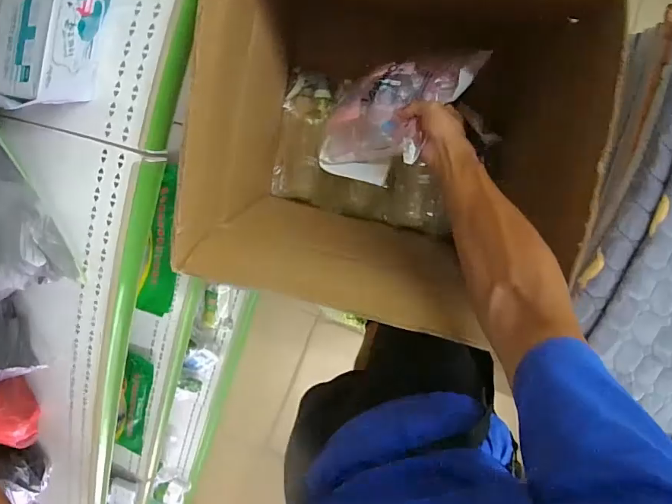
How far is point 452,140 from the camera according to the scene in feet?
1.740

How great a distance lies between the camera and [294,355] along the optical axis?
5.244 feet

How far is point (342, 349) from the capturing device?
1.476m

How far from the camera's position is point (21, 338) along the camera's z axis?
553mm

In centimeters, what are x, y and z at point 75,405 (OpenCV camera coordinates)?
(-40.2, 23.2, 61.7)

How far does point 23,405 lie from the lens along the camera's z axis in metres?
0.580

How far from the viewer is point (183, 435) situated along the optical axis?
1506 millimetres

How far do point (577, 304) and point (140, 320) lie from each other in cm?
92.3

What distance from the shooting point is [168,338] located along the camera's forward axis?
3.088 feet

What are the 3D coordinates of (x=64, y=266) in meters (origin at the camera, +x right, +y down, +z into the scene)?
(-0.345, 0.010, 0.530)

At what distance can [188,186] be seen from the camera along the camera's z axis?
0.450 metres

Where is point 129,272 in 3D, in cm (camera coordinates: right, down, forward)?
(-25.9, 2.2, 55.3)

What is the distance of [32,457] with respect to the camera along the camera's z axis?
24.95 inches
